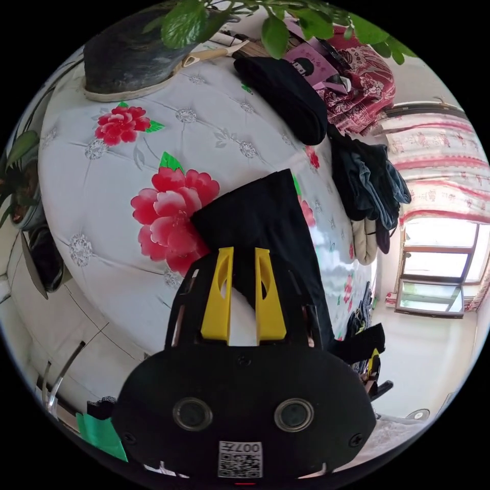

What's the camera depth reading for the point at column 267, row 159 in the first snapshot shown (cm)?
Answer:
About 24.4 centimeters
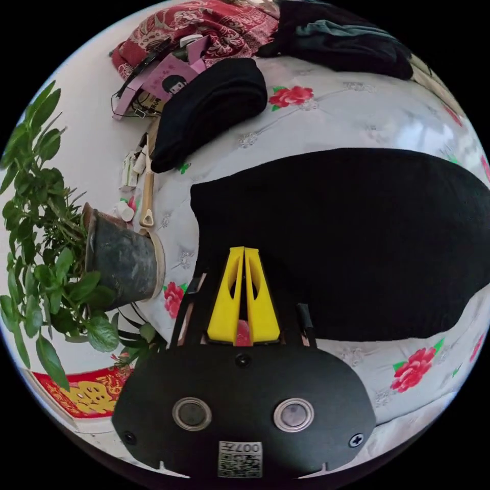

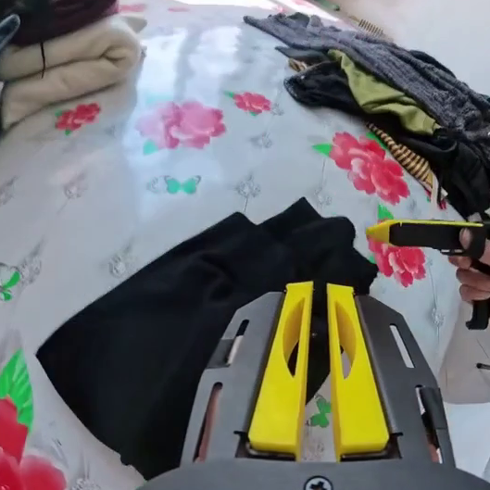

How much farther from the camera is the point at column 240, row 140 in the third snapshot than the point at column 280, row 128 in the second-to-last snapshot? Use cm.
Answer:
26.2 centimeters
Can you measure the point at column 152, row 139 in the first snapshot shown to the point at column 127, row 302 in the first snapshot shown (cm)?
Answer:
About 20.2 centimeters
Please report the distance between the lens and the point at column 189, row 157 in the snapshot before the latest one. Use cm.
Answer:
About 27.3 centimeters
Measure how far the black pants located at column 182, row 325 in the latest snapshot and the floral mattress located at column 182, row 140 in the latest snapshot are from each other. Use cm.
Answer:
About 28.4 centimeters
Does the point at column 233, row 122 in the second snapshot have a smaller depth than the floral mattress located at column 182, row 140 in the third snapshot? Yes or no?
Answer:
Yes
